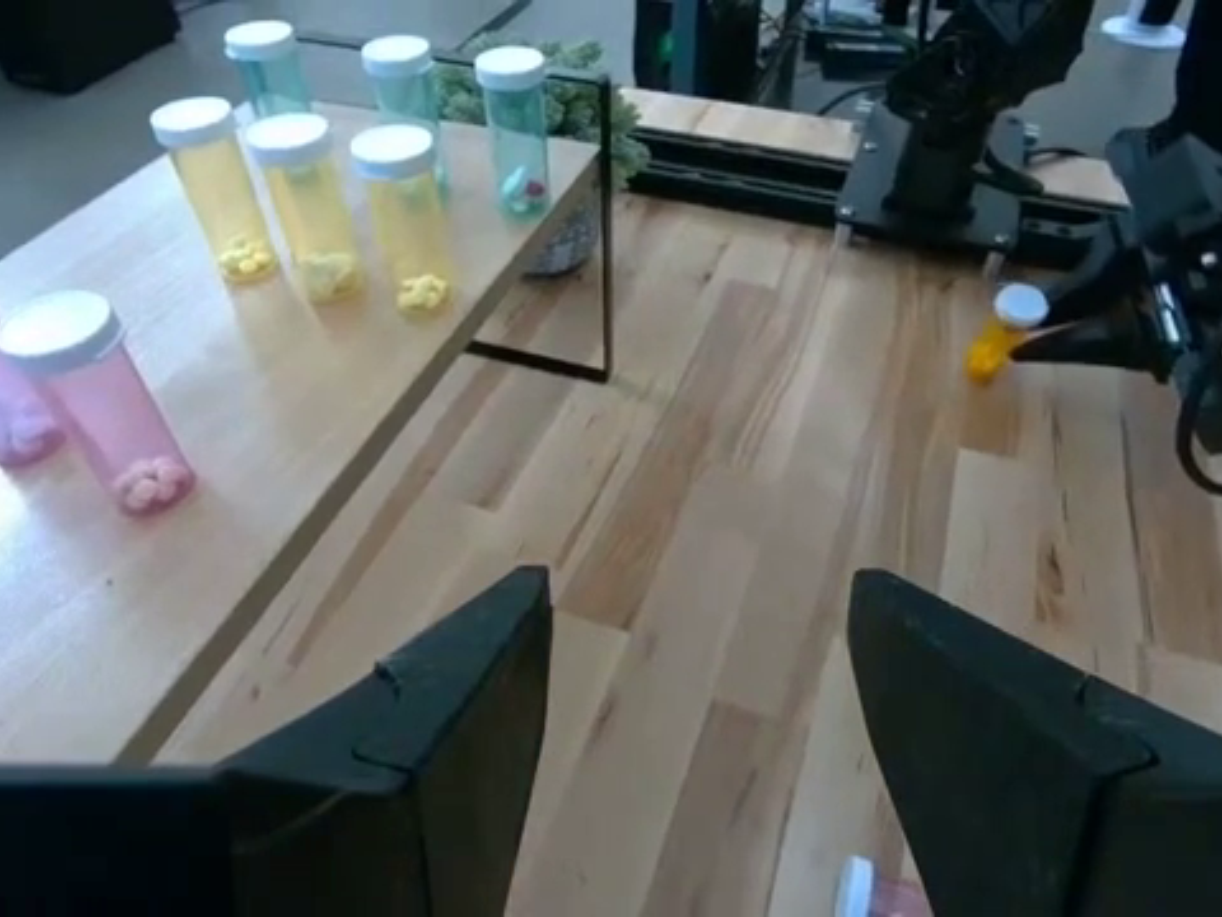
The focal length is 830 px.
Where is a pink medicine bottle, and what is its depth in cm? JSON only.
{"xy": [57, 334], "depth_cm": 19.8}
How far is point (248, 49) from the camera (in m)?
0.333
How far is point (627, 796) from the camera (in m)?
0.329
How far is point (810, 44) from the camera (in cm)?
249.6
